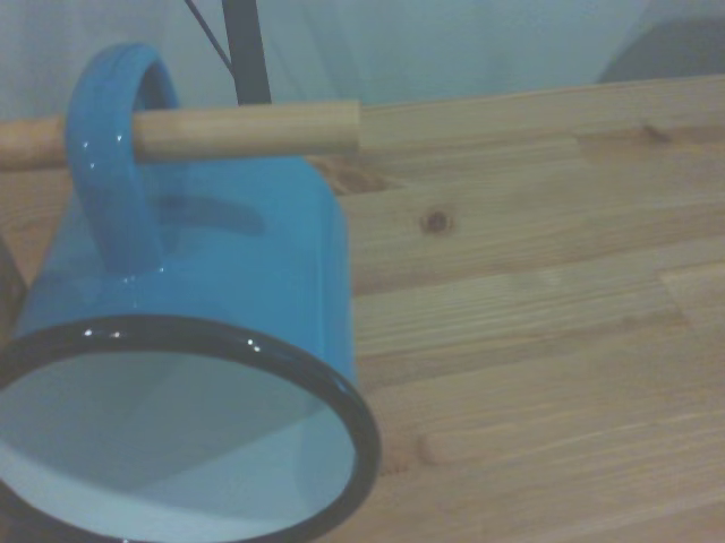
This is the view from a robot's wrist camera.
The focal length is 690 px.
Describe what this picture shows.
A blue enamel mug with a dark rim lies on its side on a wooden surface, with a wooden rod passing through its handle.
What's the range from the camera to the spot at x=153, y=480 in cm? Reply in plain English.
Approximately 16.4 centimetres.
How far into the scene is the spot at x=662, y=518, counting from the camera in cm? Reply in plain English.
32.9 centimetres or so.
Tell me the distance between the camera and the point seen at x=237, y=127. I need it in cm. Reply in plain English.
It's about 12.6 centimetres away.
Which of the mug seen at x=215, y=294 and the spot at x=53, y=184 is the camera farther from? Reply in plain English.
Looks like the spot at x=53, y=184.
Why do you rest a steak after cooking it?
Resting lets the juices settle back into the meat so fewer run out when you cut it.
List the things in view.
A blue mug, a wooden rod, a wooden surface, a thin dark upright post and a pale background.
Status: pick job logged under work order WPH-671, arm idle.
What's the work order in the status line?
WPH-671
